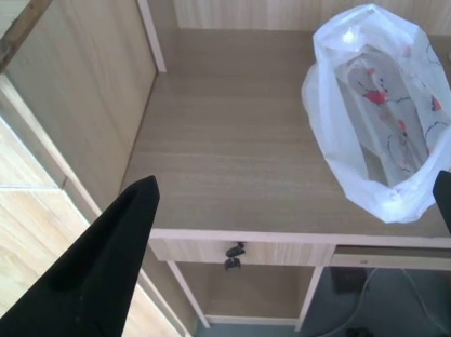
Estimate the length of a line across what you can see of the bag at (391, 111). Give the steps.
True size ≈ 19.3 cm
Opposite edges: (316, 139), (450, 90)
Size in pixels = sqrt((450 - 316)^2 + (139 - 90)^2) = 143 px
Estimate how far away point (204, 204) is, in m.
0.507
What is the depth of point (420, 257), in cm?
56.7
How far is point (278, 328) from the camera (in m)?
1.096
